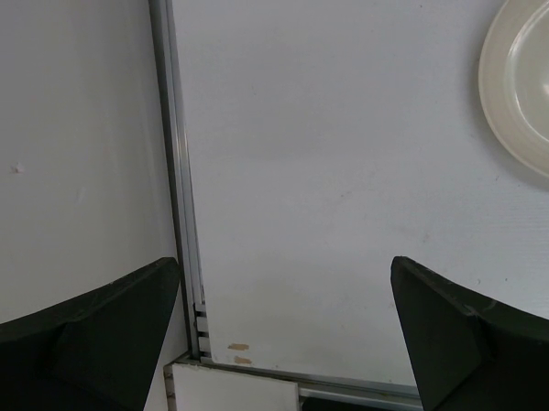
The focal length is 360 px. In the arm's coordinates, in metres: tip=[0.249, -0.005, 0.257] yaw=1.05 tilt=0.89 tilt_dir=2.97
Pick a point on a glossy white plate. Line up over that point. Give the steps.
Glossy white plate: at (532, 73)
Going straight down, the gripper lands at: (382, 224)
Error right in the image ≈ 0.129 m
Error up in the image ≈ 0.134 m
Image right, in the arm's axes = (cos(yaw), sin(yaw)) = (cos(1.05), sin(1.05)) = (0.498, 0.867)
Image up, in the arm's axes = (-sin(yaw), cos(yaw)) = (-0.867, 0.498)
Move = error right · image right + error up · image up = 0.129 · (0.498, 0.867) + 0.134 · (-0.867, 0.498) = (-0.052, 0.179) m
Goal = tip + move = (0.249, -0.005) + (-0.052, 0.179) = (0.197, 0.174) m
Distance to move = √((-0.052)² + 0.179²) = 0.186 m
Lined up already (within 0.02 m)? 0.186 ≥ 0.02, so no
